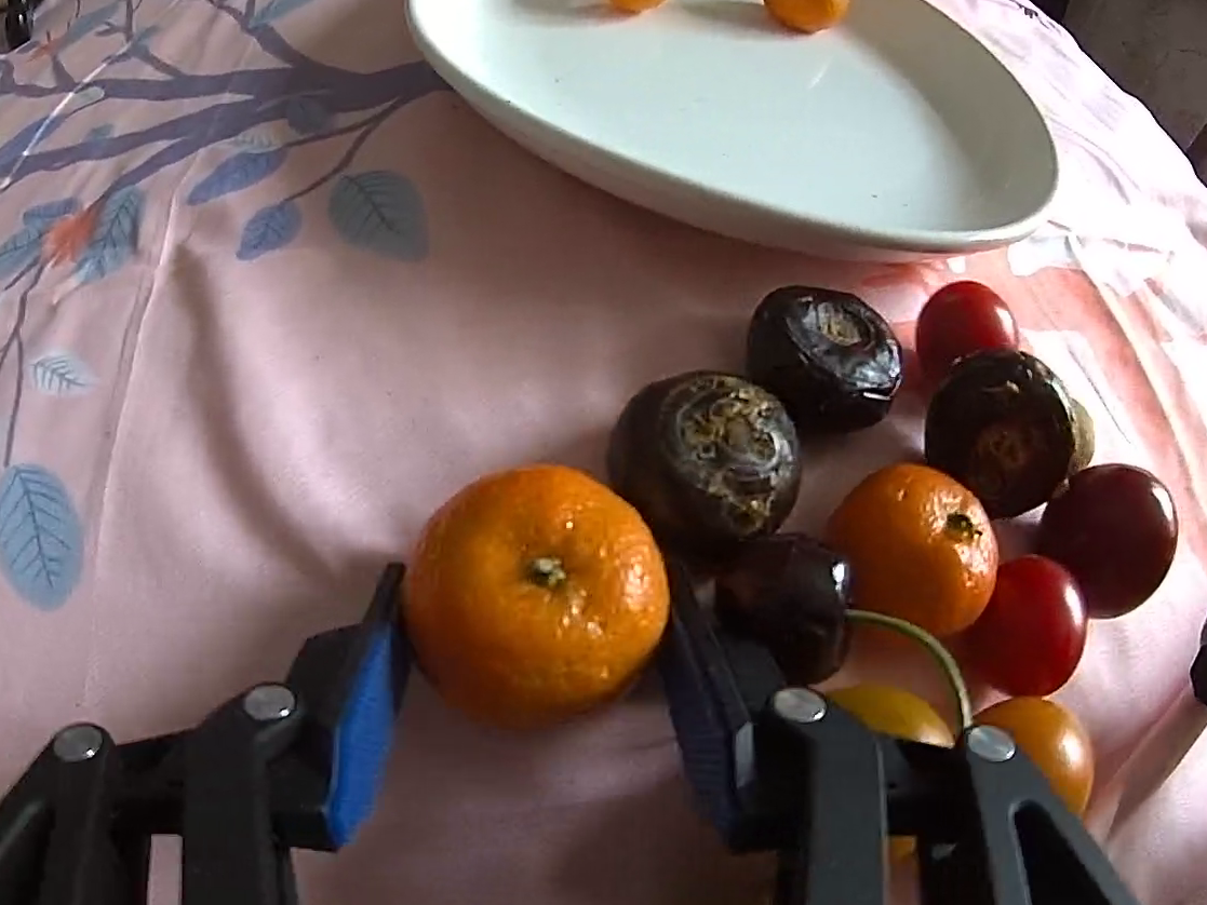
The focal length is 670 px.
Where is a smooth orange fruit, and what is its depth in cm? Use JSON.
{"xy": [534, 579], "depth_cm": 9.7}
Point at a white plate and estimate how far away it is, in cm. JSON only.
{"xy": [883, 135], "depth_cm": 21.2}
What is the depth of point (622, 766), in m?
0.109
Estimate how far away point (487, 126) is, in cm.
20.4
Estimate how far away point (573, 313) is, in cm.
16.5
